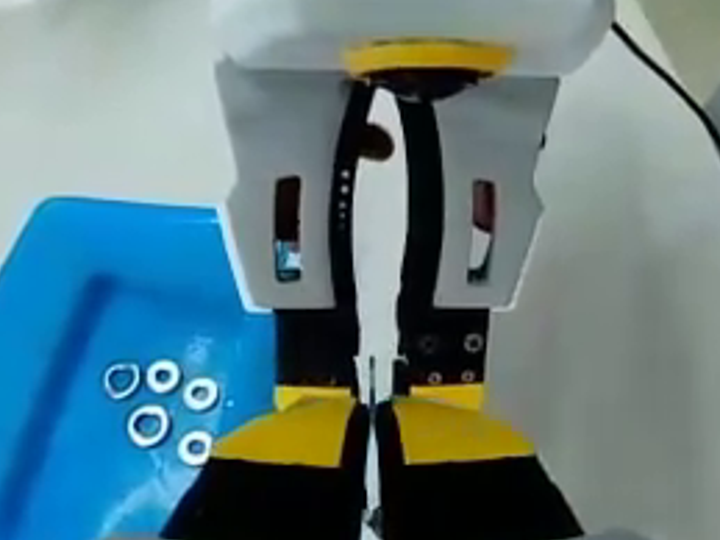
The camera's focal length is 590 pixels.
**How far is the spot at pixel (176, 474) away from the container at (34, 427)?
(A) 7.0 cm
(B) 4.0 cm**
A

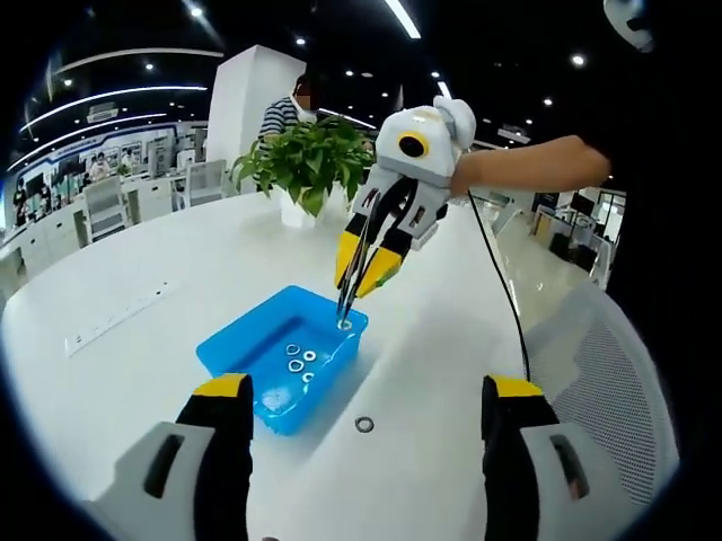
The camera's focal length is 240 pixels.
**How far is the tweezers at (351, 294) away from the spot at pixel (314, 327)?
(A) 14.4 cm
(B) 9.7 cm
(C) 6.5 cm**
A

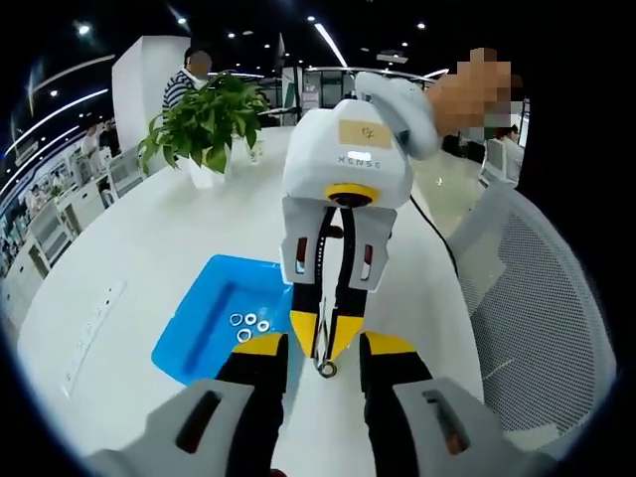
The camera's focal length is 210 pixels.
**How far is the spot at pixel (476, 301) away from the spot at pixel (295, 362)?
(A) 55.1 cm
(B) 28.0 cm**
B

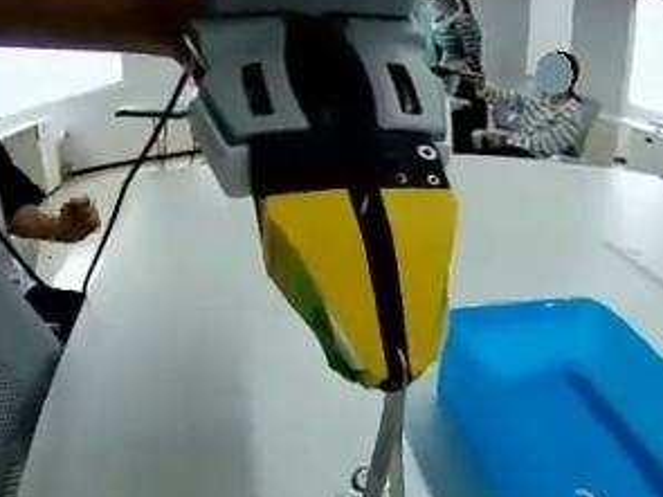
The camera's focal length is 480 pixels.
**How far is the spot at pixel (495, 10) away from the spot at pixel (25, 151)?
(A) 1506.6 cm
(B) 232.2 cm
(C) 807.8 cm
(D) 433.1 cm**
D

